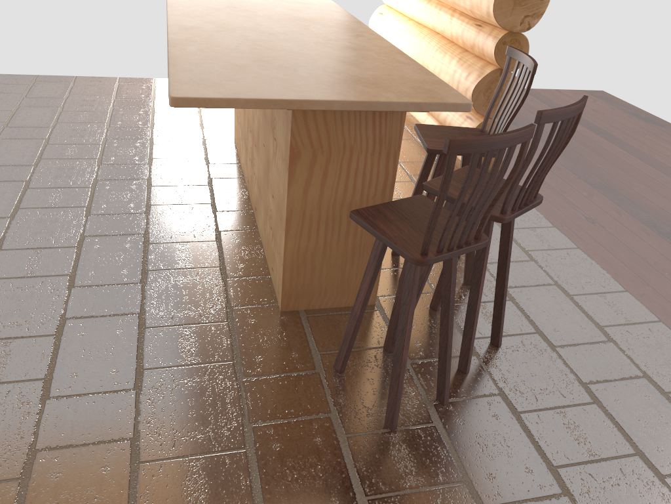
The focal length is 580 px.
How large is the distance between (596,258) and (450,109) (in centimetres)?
215

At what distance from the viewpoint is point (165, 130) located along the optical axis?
5.20 meters

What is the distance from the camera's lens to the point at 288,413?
2.51 metres

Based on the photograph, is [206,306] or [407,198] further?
[206,306]

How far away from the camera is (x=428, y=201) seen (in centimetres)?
246

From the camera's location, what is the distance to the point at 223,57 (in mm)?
2598

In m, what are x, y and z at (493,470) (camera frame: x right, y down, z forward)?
(0.64, 0.88, 2.35)

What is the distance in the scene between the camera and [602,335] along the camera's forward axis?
3207mm

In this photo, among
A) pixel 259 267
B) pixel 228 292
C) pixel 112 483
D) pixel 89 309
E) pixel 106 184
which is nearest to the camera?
pixel 112 483

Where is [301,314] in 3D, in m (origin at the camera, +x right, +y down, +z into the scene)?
(-0.18, 0.33, 3.11)

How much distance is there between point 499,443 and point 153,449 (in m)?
1.43

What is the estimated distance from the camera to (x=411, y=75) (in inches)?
104

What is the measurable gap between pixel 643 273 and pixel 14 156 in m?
4.61

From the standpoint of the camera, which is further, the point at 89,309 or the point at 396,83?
the point at 89,309

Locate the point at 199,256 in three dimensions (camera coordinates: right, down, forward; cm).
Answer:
(-82, 3, 349)

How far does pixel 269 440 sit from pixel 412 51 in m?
4.61

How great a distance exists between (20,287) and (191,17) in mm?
1753

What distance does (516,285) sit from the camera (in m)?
3.56

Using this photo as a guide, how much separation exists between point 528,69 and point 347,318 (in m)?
1.58

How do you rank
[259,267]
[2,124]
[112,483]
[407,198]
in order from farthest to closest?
[2,124] > [259,267] > [407,198] > [112,483]

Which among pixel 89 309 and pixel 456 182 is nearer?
pixel 456 182

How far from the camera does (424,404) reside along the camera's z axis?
2629 mm

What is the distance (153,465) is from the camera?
2220 millimetres
